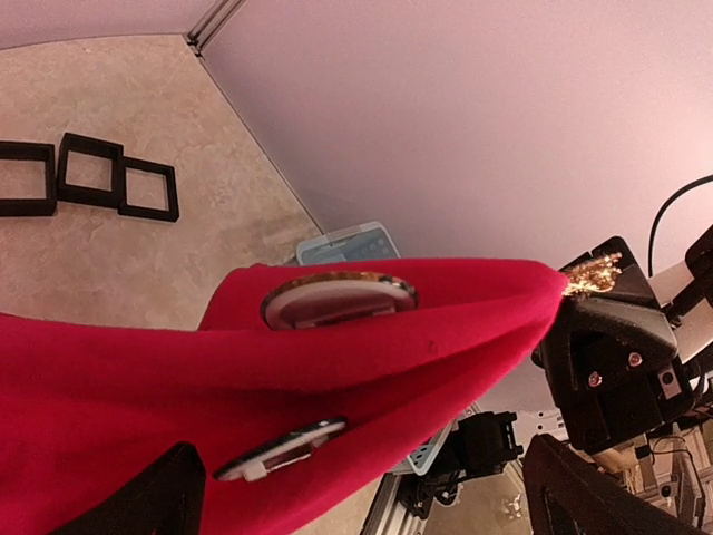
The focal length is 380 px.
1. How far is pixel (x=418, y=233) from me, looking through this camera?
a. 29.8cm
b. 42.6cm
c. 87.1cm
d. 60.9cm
d
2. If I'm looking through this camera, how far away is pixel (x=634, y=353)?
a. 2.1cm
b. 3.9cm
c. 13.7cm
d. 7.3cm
c
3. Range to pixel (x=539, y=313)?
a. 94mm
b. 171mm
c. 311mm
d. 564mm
a
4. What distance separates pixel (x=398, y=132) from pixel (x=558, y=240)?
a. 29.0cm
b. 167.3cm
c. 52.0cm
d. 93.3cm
a
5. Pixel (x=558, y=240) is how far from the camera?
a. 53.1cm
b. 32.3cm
a
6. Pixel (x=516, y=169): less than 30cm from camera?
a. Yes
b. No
b
